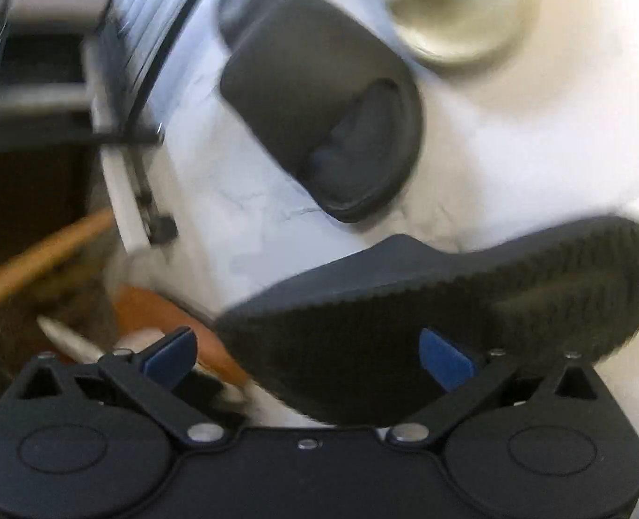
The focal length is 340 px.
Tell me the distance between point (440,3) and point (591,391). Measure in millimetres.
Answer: 203 millimeters
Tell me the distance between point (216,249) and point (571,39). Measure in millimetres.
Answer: 387 millimeters
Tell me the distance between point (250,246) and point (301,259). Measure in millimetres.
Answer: 69 millimeters
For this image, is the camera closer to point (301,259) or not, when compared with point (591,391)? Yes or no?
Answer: no
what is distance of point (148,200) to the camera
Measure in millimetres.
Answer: 479 millimeters
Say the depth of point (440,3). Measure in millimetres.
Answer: 155 millimeters
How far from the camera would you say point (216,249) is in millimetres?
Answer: 391 millimeters
